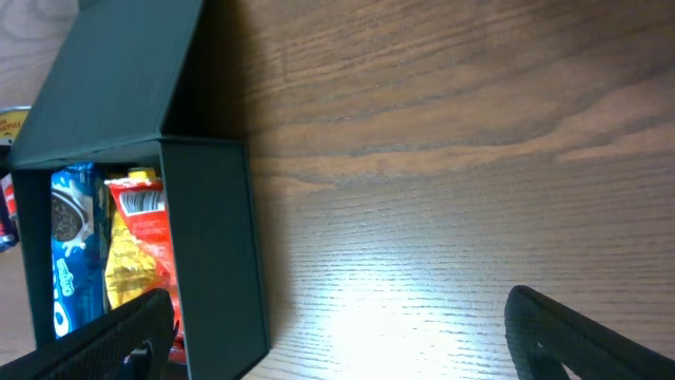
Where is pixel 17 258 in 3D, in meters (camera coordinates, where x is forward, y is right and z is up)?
(0.457, -0.427, -0.094)

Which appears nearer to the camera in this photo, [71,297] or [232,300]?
[232,300]

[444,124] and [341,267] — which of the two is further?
[341,267]

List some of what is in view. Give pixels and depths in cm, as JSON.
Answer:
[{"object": "container", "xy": [212, 265], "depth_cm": 23.7}]

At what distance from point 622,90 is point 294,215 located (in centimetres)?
21.4

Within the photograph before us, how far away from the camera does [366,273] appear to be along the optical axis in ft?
0.804

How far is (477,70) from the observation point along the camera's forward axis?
204 millimetres

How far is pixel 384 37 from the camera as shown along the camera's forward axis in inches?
8.87

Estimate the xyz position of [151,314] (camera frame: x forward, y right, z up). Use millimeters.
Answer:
(88, -47, -33)

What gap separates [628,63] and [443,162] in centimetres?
10.3

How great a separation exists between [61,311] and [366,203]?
10.76 inches

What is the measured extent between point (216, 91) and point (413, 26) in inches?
6.60

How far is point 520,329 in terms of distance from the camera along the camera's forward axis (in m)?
0.083

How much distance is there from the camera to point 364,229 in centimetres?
24.3

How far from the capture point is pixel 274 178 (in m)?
0.271

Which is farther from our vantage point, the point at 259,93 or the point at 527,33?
the point at 259,93

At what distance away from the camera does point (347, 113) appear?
241mm

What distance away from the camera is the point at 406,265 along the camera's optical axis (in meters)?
0.232
